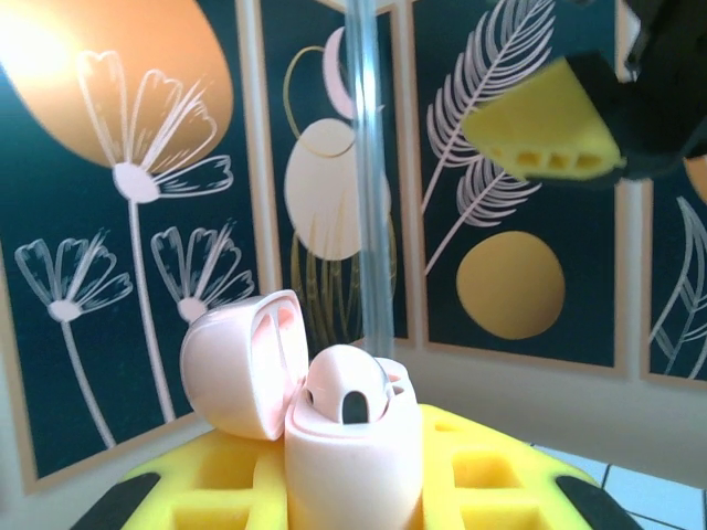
> Taking 33 centimeters as the threshold, is the surface at [512, 84] beyond it from the camera? (Y/N)
Y
> Need to know the nearer one: the surface at [325, 233] or the surface at [671, 224]. Answer in a sentence.
The surface at [671, 224] is closest.
> I'd like to know how much farther the surface at [206, 184] is than the surface at [589, 86] from where the camera is. Answer in a sentence.
That's about 39.1 centimeters.
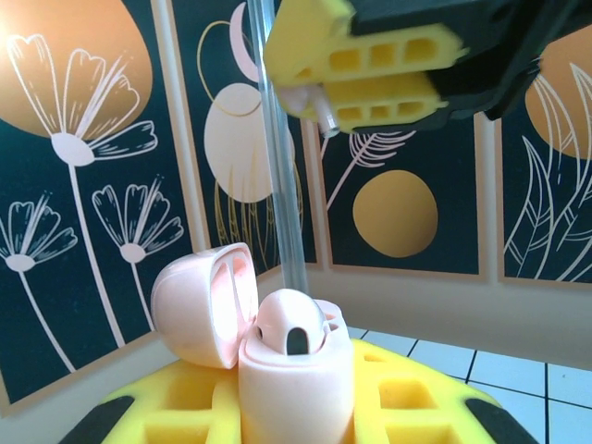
> Taking 200 centimeters as the threshold, is the surface at [450, 265] beyond it from the camera? (Y/N)
N
> Need to know the nearer one: the surface at [403, 119] or the surface at [483, 165]. Answer in a sentence.
The surface at [403, 119] is closest.
> I'd like to know how much farther the surface at [571, 80] is than the surface at [385, 90] from where the camera is. Answer in a sentence.
That's about 40.0 centimeters.
